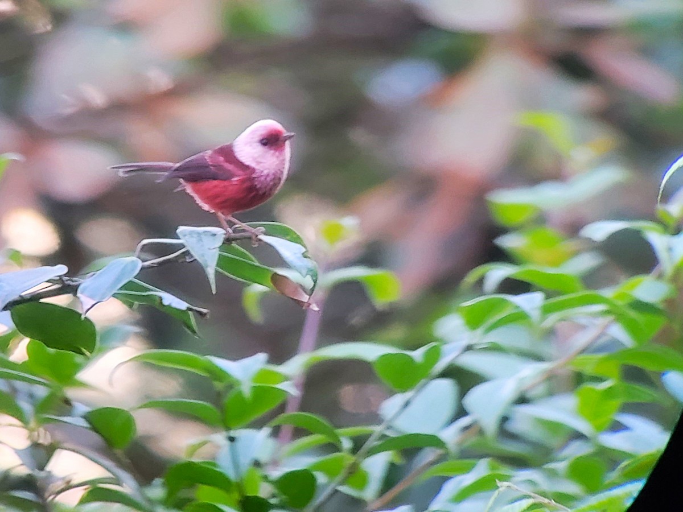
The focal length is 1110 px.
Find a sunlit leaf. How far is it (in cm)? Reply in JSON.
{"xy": [160, 302], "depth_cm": 61.8}
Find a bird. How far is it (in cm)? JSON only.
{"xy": [229, 172], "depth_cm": 70.0}
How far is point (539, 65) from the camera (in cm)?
95.6
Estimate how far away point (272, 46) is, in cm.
84.8
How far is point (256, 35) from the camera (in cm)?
83.9
